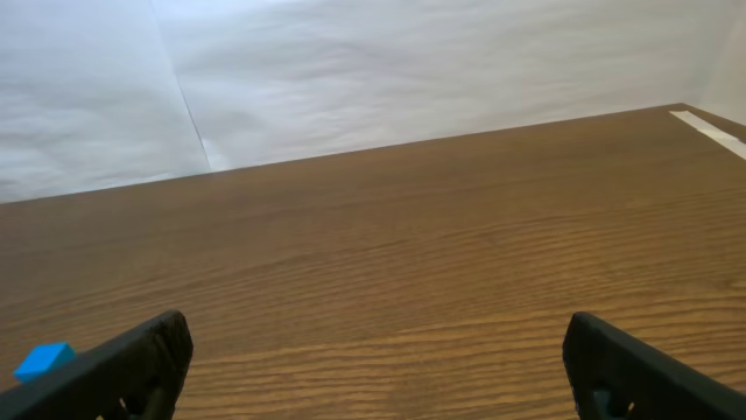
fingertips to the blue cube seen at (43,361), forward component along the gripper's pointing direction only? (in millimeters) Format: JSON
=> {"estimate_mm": 132}
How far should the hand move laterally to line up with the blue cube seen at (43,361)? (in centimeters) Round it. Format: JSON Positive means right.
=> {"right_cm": -26}
